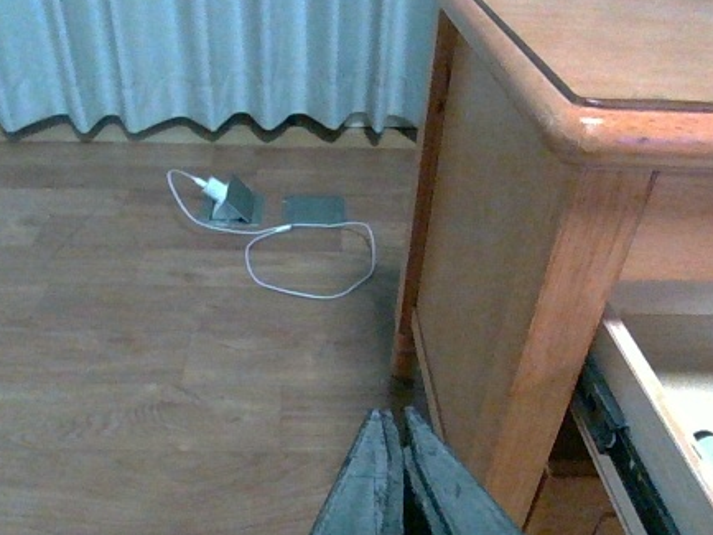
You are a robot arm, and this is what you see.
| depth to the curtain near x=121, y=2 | 1.394 m |
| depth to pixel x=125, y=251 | 1.146 m |
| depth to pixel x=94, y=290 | 1.039 m |
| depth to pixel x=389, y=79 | 1.558 m |
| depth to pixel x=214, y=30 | 1.459 m |
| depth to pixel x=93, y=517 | 0.690 m |
